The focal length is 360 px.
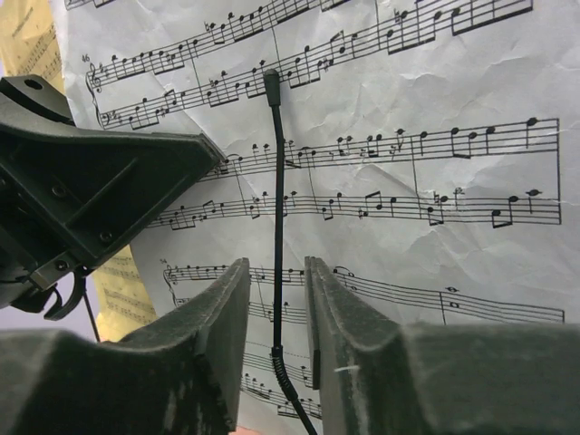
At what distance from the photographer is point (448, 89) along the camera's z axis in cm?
10.4

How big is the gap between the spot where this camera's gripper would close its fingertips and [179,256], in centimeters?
6.5

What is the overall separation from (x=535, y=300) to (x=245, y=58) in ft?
0.432

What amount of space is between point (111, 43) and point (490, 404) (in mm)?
199

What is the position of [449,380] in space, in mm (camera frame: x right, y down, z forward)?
(14, 14, 30)

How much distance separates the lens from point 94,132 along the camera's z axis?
0.512 ft

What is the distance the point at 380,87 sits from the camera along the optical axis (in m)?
0.115

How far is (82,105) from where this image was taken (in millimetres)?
173

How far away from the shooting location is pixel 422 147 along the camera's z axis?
113mm

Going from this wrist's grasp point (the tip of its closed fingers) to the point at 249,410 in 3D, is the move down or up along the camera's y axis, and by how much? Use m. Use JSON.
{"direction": "down", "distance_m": 0.092}

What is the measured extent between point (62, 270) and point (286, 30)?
0.143 m

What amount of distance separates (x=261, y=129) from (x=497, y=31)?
0.084 m

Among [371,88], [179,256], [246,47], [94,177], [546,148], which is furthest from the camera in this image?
[179,256]

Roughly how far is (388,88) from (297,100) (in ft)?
0.115

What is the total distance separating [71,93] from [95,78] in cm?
1.5

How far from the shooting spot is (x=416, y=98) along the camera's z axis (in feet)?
0.358

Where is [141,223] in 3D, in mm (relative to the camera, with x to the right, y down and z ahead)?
(-71, 2, 167)

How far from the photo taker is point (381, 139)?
119 millimetres

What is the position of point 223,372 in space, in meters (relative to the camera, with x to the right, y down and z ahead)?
(-0.018, 0.039, 0.091)

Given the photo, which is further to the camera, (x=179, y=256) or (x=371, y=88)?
(x=179, y=256)

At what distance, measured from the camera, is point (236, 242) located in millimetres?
166

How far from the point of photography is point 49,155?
0.160 m

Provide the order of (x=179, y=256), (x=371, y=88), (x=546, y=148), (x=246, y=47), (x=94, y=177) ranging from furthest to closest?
(x=179, y=256) > (x=94, y=177) > (x=246, y=47) > (x=371, y=88) > (x=546, y=148)

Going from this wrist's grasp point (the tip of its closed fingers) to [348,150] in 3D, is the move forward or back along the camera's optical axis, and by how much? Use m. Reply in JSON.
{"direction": "back", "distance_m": 0.023}

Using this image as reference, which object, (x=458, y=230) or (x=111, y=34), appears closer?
(x=458, y=230)

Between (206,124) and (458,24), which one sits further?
(206,124)

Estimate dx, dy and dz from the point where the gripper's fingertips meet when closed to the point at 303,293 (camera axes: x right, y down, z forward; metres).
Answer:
(0.010, 0.014, 0.012)
